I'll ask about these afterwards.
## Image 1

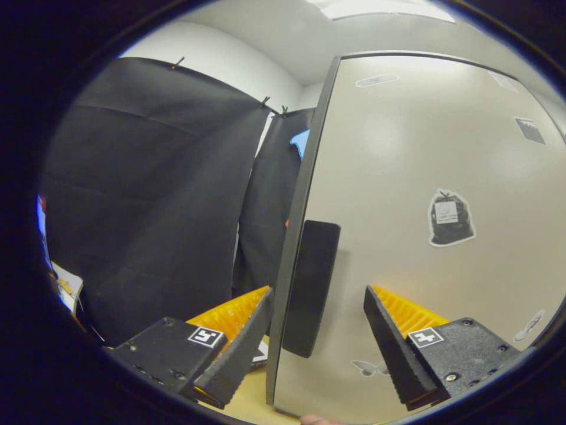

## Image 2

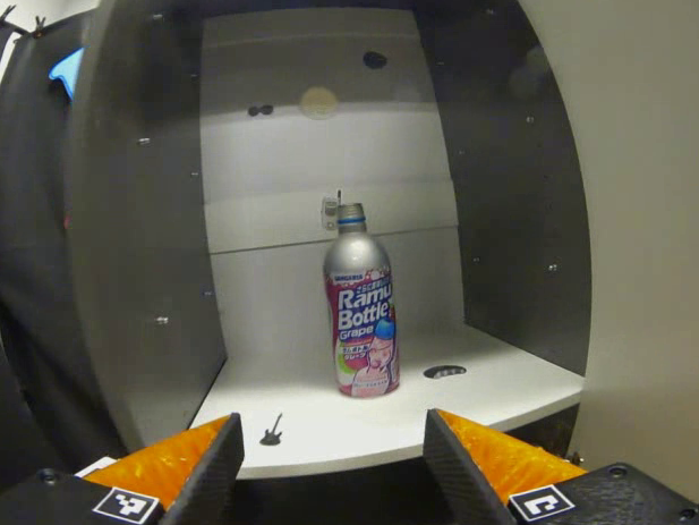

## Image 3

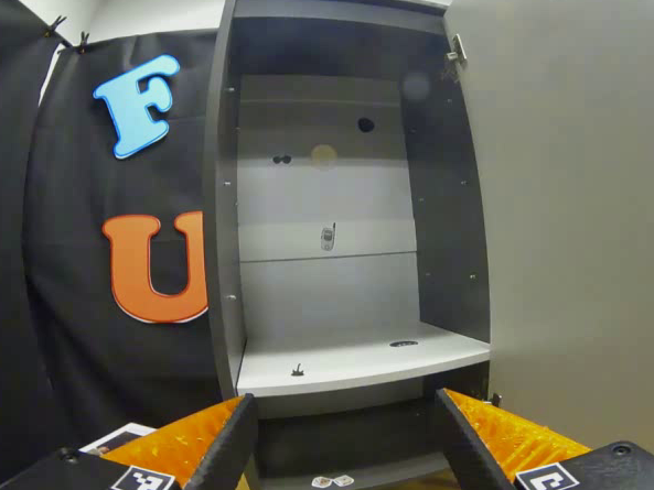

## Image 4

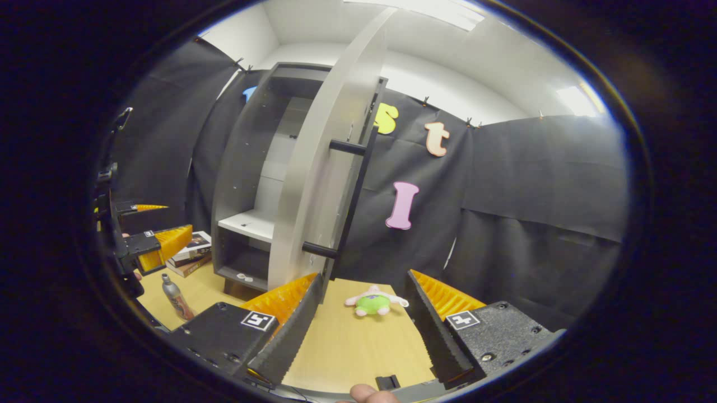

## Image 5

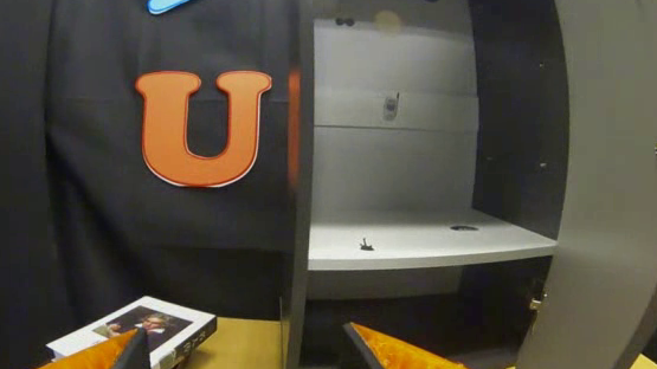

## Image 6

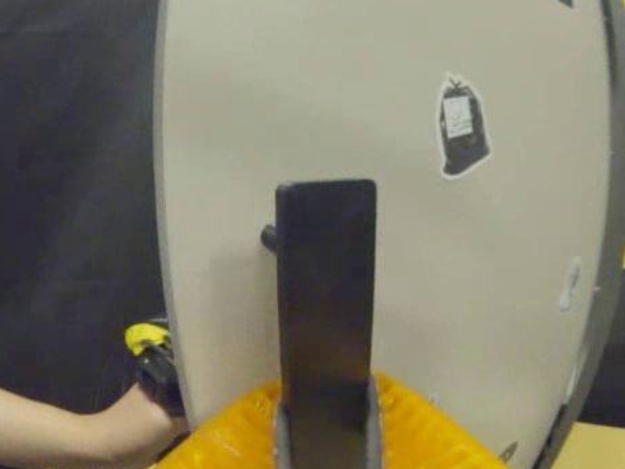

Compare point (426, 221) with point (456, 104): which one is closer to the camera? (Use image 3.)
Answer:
Point (456, 104).
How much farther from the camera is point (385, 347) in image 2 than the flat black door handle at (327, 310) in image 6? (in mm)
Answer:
196 mm.
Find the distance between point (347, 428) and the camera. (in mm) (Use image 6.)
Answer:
125 mm.
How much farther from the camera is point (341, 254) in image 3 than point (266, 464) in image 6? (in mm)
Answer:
568 mm.
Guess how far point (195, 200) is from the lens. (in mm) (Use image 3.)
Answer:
789 mm.
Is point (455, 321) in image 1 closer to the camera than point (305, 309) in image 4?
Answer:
Yep.
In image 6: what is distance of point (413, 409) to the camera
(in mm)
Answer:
117 mm.
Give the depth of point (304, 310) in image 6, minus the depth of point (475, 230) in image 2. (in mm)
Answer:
-333 mm.
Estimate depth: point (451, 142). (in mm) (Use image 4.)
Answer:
1018 mm.
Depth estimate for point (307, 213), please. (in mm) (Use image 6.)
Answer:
114 mm.
